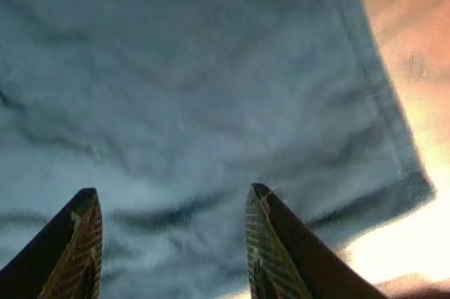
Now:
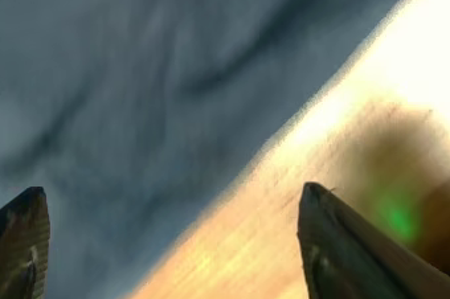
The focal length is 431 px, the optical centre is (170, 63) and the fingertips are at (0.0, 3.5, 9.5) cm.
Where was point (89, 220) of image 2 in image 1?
[190, 269]
